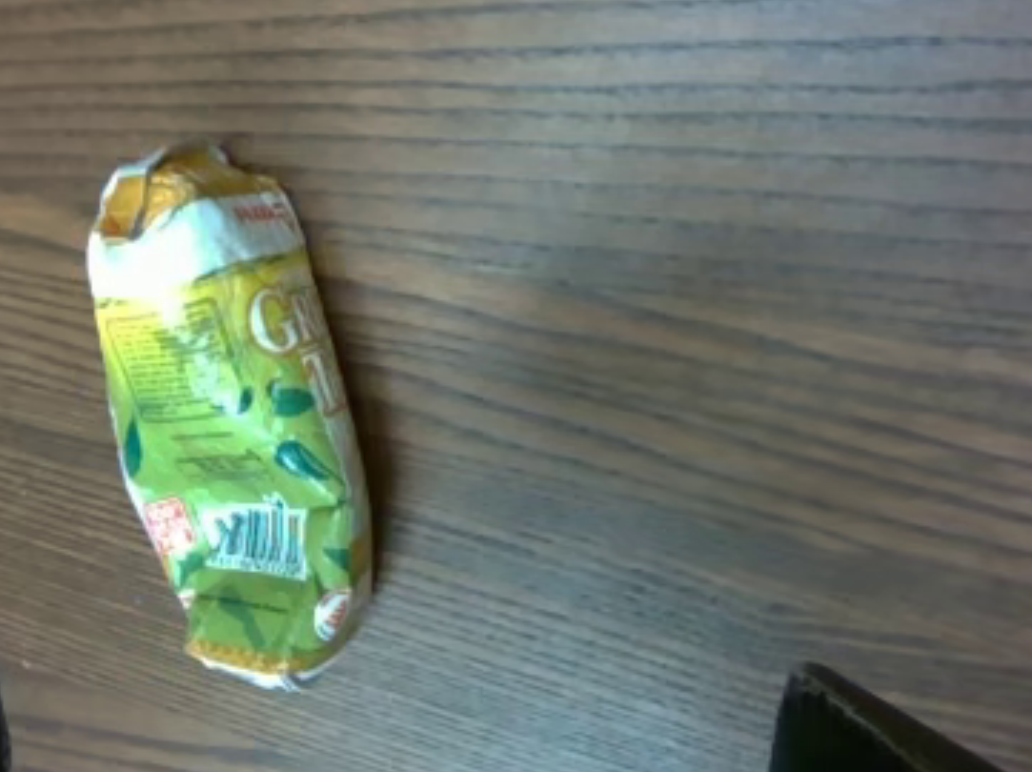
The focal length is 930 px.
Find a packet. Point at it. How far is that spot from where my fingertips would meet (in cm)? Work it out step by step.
Where the fingertips would meet: at (381, 714), depth ≈ 9.5 cm
Packet: at (224, 375), depth ≈ 21.9 cm
Forward = object depth - fingertip depth = 21.9 - 9.5 = 12.4 cm
Right of the fingertips ≈ -3.7 cm
Down from the fingertips ≈ -3.4 cm
Total distance = sqrt(forward^2 + right^2 + down^2) = sqrt(12.4^2 + (-3.7)^2 + (-3.4)^2) = 13.4 cm
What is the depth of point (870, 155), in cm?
21.0
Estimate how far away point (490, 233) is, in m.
0.241
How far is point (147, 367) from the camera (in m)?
0.227
